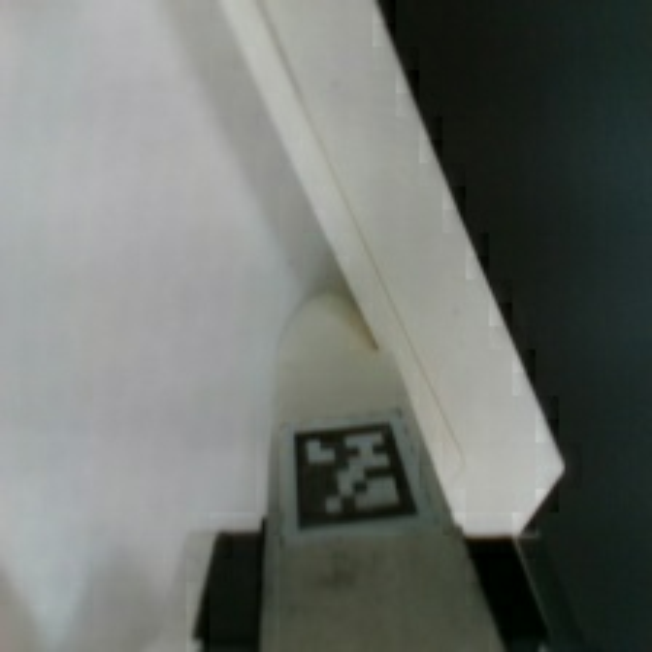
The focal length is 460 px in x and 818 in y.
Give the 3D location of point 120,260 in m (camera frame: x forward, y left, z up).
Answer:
(0.139, 0.063, 0.010)

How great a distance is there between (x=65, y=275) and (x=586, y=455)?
0.172 m

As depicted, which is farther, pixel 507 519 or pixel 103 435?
pixel 103 435

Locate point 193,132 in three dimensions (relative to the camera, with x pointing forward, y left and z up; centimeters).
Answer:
(13.4, 4.0, 3.1)

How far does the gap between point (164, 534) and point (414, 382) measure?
9.0cm

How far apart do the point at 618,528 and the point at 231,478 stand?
0.136m

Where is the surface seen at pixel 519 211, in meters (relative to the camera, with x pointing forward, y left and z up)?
(0.144, -0.059, 0.019)

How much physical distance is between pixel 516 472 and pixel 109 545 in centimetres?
12.9

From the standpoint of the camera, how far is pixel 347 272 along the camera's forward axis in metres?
0.115

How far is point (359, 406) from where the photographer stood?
8.9 cm

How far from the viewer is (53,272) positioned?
139 mm

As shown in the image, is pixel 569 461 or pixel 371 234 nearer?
pixel 371 234

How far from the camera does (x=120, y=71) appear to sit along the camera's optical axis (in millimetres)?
130

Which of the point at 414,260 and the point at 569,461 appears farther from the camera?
the point at 569,461

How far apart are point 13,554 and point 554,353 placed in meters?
0.183

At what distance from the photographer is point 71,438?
14.7 centimetres

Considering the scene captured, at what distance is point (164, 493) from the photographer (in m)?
0.152

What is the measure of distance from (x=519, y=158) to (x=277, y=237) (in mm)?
75

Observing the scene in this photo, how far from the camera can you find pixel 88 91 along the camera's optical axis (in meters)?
0.131

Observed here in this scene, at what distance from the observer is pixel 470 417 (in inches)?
4.79

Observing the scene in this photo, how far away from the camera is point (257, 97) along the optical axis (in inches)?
5.25
